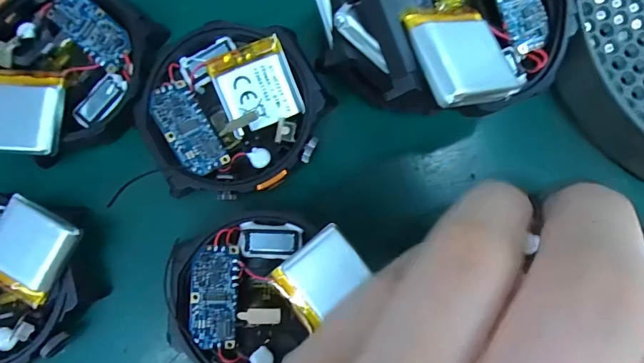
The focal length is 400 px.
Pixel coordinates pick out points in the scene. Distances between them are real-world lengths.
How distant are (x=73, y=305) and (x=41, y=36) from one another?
8.0 centimetres

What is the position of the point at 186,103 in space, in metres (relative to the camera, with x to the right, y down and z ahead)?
(-0.039, -0.022, 0.115)

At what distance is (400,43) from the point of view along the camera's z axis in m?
0.09

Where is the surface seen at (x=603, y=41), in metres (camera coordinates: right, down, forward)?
(0.081, -0.040, 0.116)

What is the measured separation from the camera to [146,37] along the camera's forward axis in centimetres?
11.7

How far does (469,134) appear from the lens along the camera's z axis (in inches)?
5.02

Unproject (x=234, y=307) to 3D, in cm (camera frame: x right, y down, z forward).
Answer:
(-2.4, 3.4, 11.0)

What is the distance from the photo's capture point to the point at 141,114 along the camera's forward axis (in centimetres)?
11.3

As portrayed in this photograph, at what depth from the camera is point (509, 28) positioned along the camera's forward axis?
9.7 cm

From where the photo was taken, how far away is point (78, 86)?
122 mm

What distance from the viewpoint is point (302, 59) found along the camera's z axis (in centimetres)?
11.5

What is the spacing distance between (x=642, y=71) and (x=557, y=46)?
0.04 meters

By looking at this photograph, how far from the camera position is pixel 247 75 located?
0.11 metres

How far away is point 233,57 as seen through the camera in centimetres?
11.1

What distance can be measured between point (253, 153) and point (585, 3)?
10.6cm
